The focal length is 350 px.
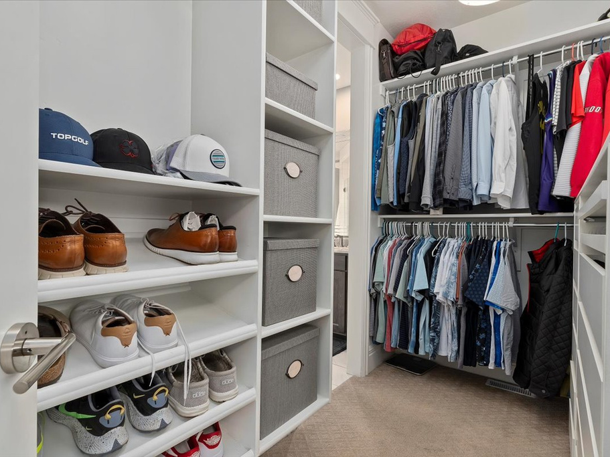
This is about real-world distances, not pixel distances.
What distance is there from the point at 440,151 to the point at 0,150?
209 cm

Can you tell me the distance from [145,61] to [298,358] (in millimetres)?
1265

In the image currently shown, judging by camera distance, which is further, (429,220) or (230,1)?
(429,220)

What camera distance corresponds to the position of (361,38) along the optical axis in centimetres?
230

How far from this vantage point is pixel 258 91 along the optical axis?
115cm

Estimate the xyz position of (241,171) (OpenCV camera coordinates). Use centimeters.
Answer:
(-22, -20, 121)

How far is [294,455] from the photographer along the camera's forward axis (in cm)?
157

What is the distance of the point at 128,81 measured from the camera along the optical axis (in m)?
1.22

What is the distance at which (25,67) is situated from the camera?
0.40m

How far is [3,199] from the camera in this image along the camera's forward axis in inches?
15.0

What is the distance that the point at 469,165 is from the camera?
199 cm

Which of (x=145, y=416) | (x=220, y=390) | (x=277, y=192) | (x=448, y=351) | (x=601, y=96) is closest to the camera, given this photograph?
(x=145, y=416)

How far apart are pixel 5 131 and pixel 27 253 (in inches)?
5.6

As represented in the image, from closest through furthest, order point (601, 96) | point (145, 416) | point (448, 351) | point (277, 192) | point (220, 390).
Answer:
1. point (145, 416)
2. point (220, 390)
3. point (277, 192)
4. point (601, 96)
5. point (448, 351)

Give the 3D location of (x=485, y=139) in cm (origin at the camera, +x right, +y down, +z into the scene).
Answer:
(101, -50, 195)

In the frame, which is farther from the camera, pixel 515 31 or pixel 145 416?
pixel 515 31

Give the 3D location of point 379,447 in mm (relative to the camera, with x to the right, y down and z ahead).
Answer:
(350, 1031, 1637)

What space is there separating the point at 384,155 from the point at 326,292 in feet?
3.94

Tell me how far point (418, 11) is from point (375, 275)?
5.86 ft

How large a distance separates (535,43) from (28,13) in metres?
2.33

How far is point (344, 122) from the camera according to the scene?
3841 mm

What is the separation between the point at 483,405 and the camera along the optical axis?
2.04 m

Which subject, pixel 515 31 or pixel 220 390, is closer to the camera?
pixel 220 390
